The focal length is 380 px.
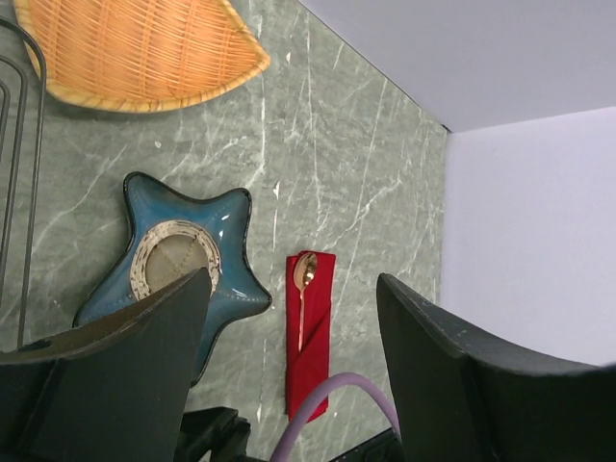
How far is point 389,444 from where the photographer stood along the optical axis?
748 mm

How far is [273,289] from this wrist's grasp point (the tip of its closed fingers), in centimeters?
37.9

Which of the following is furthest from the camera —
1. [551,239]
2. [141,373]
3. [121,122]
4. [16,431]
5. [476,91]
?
[551,239]

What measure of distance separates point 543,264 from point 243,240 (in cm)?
75.6

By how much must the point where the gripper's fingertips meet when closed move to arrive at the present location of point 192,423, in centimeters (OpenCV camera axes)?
(-9.1, 14.4, 17.0)

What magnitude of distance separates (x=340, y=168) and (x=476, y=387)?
593 mm

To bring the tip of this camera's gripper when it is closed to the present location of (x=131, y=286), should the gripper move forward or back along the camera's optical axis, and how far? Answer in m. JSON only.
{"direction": "forward", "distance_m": 0.215}

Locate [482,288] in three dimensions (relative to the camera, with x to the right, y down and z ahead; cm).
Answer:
(44.3, 13.8, 94.3)

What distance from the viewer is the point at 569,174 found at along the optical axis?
0.85 m

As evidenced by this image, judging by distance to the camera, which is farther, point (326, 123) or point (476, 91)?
point (476, 91)

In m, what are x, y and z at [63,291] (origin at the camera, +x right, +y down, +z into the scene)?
(-0.215, 0.051, 0.329)

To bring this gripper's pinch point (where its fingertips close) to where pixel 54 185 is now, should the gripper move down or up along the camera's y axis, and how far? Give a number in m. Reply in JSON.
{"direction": "up", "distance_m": 0.060}

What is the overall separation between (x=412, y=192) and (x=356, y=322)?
336 millimetres

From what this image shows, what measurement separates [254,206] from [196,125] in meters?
0.12

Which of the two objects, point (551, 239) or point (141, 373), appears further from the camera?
point (551, 239)

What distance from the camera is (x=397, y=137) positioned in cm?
79.2

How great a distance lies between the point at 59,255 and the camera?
0.33 m

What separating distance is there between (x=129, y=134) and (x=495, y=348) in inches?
15.27

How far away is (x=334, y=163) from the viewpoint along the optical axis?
2.053ft

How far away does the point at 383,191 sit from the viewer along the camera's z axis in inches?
29.38

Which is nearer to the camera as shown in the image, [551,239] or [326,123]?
[326,123]

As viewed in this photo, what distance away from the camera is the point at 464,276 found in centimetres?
97.6

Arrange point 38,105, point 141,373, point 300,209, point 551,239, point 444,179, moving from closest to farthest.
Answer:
point 141,373 → point 38,105 → point 300,209 → point 551,239 → point 444,179

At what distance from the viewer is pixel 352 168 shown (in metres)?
0.67

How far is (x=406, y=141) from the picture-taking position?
2.697ft

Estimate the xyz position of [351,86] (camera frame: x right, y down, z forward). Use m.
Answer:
(0.080, -0.261, 0.665)

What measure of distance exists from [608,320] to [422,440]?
3.034ft
